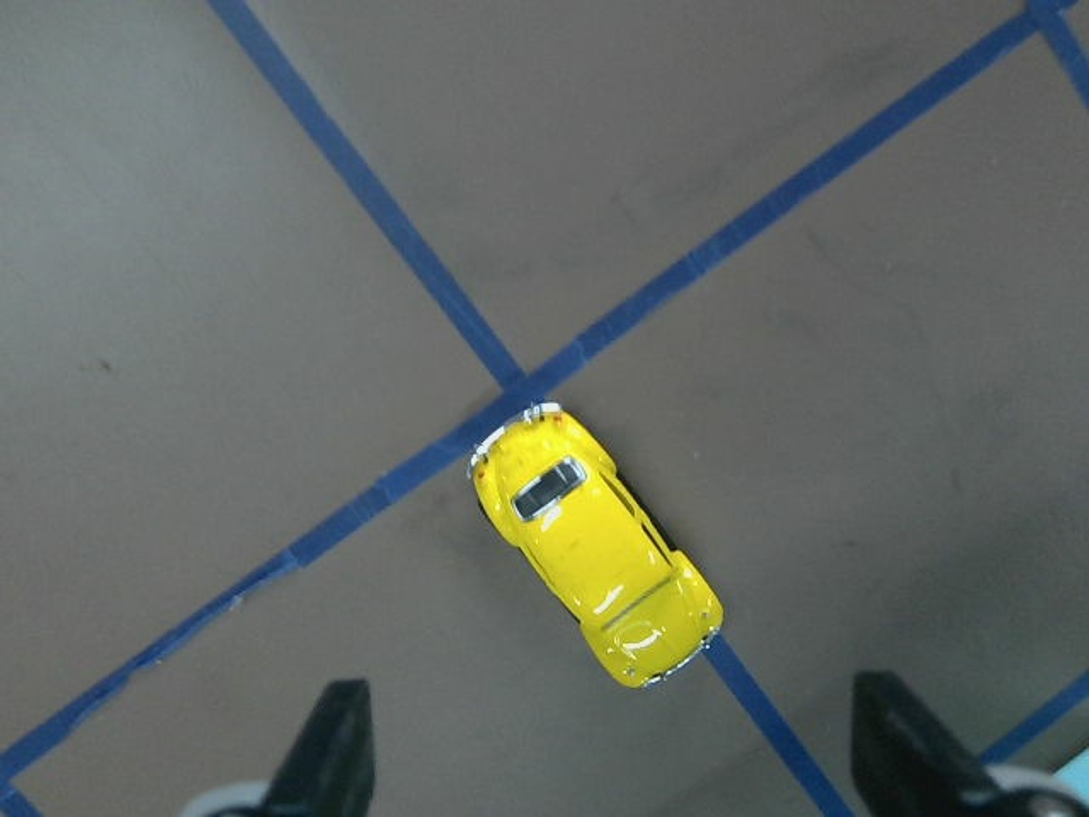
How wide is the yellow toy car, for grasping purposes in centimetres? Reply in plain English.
A gripper closing on the yellow toy car needs an opening of about 4.1 centimeters.
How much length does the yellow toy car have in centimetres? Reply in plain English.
The longest side of the yellow toy car is approximately 10.8 centimeters.
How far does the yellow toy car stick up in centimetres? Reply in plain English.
In this pose, the height of the yellow toy car is 3.5 centimeters.
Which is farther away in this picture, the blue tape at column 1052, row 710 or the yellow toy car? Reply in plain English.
Between the blue tape at column 1052, row 710 and the yellow toy car, the greater distance from the camera belongs to the blue tape.
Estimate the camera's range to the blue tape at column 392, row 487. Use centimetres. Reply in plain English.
Measured from the camera, the blue tape at column 392, row 487 is 28.6 centimeters away.
